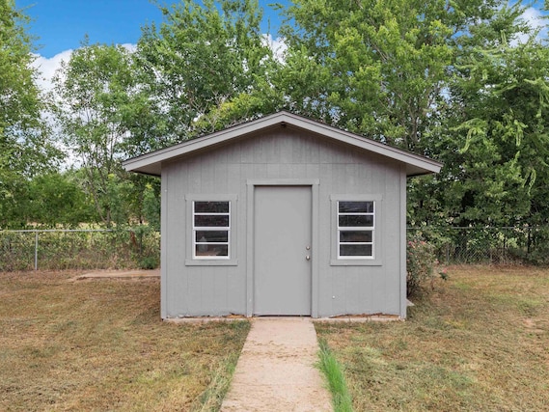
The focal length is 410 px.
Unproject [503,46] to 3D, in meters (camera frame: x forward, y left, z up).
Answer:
(11.60, -6.58, 4.58)

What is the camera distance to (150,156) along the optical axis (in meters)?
5.89

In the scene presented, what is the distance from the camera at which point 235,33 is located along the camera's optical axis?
50.7 ft

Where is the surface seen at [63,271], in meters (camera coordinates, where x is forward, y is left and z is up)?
(10.91, 5.54, -1.72)

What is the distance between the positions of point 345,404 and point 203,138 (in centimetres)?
392

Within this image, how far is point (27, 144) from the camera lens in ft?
43.2

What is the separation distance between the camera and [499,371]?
4149 millimetres

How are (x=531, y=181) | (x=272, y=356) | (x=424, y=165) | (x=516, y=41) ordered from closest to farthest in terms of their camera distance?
(x=272, y=356) < (x=424, y=165) < (x=531, y=181) < (x=516, y=41)

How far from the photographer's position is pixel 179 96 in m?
14.8

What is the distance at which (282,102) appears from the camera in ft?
45.1

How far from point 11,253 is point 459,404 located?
450 inches

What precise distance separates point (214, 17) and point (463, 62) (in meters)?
8.68

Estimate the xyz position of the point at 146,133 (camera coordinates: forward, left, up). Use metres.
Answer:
(13.03, 4.04, 2.28)

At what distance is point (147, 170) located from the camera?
6.51m

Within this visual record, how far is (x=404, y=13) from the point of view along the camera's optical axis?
13.5 metres

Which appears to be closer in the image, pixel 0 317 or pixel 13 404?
pixel 13 404

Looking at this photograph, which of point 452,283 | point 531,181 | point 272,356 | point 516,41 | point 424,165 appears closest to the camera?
point 272,356

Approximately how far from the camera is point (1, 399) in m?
3.63

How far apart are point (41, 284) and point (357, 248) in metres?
7.43

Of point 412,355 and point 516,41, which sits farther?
point 516,41

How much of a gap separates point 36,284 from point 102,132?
5392mm

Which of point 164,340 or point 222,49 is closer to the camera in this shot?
point 164,340

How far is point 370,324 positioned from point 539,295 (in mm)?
4394
